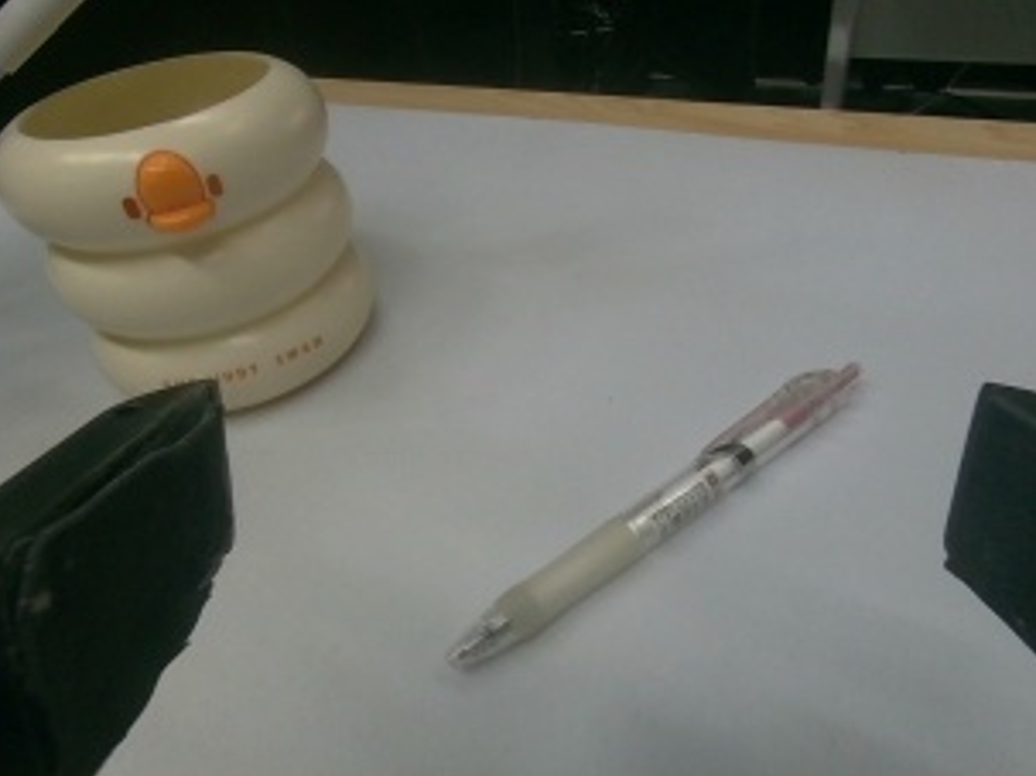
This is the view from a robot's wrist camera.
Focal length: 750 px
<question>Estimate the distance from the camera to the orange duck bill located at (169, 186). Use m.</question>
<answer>0.200 m</answer>
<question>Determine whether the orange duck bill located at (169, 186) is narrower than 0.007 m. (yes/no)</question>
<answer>no</answer>
